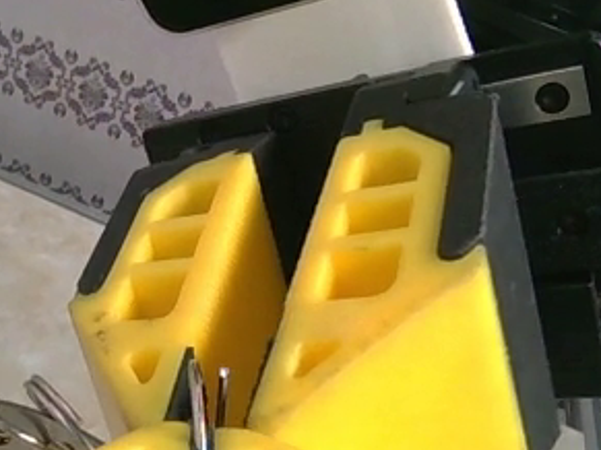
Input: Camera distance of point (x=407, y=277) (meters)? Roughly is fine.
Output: Approx. 0.11 m.
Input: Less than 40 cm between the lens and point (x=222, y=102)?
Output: No.
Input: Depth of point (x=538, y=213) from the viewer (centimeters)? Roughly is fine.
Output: Approx. 16 cm.
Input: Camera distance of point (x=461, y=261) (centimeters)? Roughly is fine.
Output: Approx. 11 cm.
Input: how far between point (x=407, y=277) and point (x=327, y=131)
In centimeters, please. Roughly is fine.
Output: Approx. 6 cm.
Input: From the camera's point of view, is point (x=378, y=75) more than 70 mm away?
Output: Yes.
